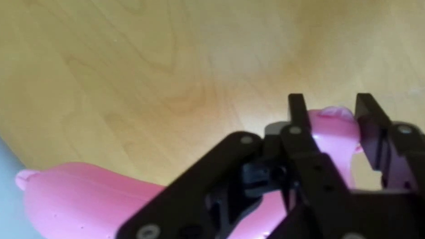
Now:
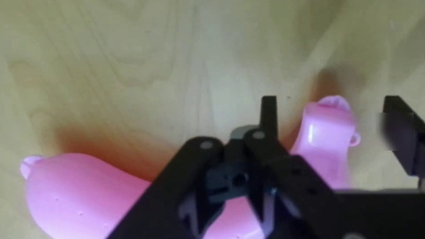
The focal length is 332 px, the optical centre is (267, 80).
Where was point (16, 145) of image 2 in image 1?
[120, 170]
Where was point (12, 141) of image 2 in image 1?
[117, 168]
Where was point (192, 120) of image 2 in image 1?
[228, 129]
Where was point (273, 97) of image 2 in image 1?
on the gripper
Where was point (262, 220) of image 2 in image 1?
on the gripper
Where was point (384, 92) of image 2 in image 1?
[359, 79]
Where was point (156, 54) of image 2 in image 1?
[192, 91]
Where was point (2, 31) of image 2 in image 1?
[94, 99]
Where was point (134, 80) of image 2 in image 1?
[182, 111]
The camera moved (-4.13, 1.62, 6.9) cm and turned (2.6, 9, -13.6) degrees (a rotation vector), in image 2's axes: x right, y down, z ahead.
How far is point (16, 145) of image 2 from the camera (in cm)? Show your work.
Match in image 1: (120, 170)
Lens distortion: small
Corrected for the turn = (120, 170) rotated by (-2.6, -9, 13.6) degrees = (29, 148)
Parallax in x = 29 - 16 = 13 px
Pixels from centre = 29 - 267 = -238 px
Depth = (focal length × move right - pixels from centre × move ahead) / parallax = (332 × (-4.13) - (-238) × 6.9) / 13 = (-1371.16 - (-1642.2)) / 13 = 271.04 / 13 = 20.8 cm
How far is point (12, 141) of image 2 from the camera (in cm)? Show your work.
Match in image 1: (117, 168)
Lens distortion: small
Corrected for the turn = (117, 168) rotated by (-2.6, -9, 13.6) degrees = (26, 145)
Parallax in x = 26 - 12 = 14 px
Pixels from centre = 26 - 267 = -241 px
Depth = (focal length × move right - pixels from centre × move ahead) / parallax = (332 × (-4.13) - (-241) × 6.9) / 14 = (-1371.16 - (-1662.9)) / 14 = 291.74 / 14 = 20.8 cm
